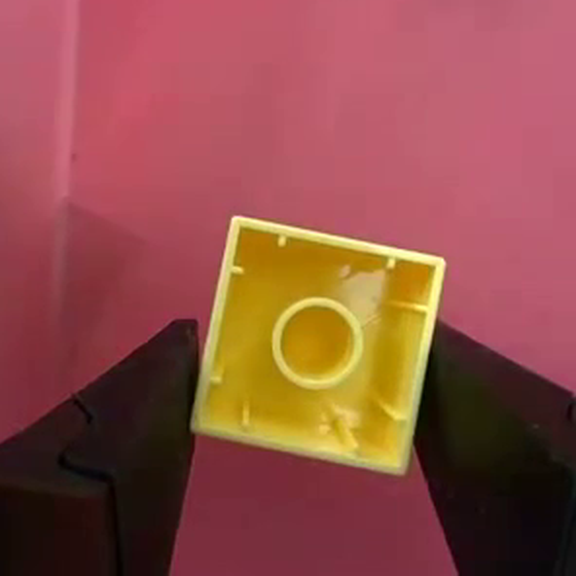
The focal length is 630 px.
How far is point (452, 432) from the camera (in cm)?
8.3
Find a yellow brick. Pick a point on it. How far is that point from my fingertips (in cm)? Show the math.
Where the fingertips would meet: at (305, 342), depth ≈ 11.0 cm
Yellow brick: at (322, 343), depth ≈ 9.5 cm
Ahead = object depth - fingertip depth = 9.5 - 11.0 = -1.5 cm
Right of the fingertips ≈ 0.1 cm
Down from the fingertips ≈ -0.2 cm
Distance = √(ahead² + right² + down²) = √((-1.5)² + 0.1² + (-0.2)²) = 1.5 cm
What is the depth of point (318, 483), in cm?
13.6
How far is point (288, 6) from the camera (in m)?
0.151
